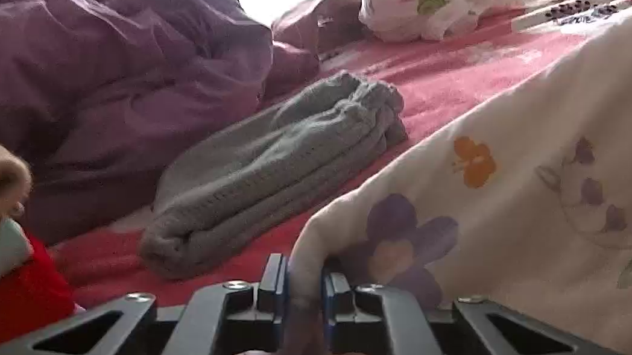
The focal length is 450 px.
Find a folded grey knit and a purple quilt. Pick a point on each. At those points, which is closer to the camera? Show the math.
Folded grey knit: pixel (282, 160), depth ≈ 34.6 cm
Purple quilt: pixel (59, 64), depth ≈ 47.4 cm
Depths: 34.6 < 47.4
Closer to the camera: folded grey knit
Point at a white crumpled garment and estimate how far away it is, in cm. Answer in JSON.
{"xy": [426, 6], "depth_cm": 64.3}
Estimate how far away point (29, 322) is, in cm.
24.1
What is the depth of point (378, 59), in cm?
65.3
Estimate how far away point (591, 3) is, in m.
0.55
